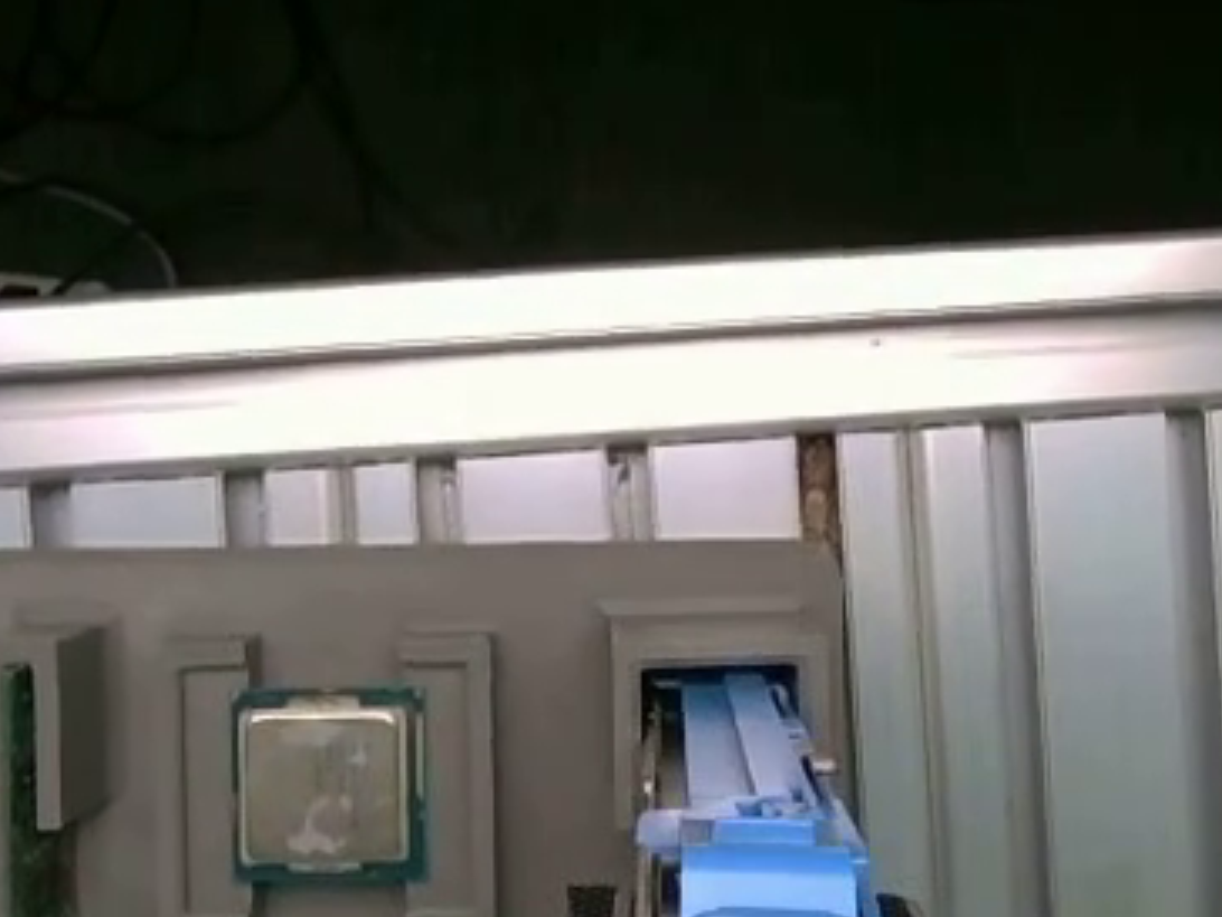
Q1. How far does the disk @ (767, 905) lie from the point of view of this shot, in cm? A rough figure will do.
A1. 12 cm

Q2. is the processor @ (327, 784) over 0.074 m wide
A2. no

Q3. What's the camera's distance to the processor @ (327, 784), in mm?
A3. 255 mm

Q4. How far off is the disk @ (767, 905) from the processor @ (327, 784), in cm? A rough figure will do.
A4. 15 cm

